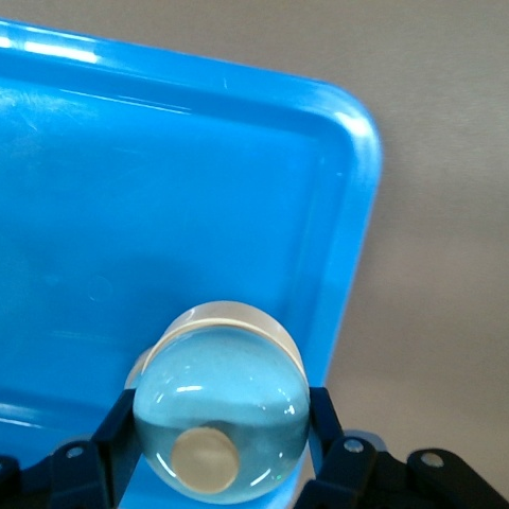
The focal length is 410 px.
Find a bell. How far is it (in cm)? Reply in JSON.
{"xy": [223, 414], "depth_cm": 11.8}
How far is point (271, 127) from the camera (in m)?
0.215
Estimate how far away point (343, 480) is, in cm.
9.7
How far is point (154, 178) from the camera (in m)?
0.226
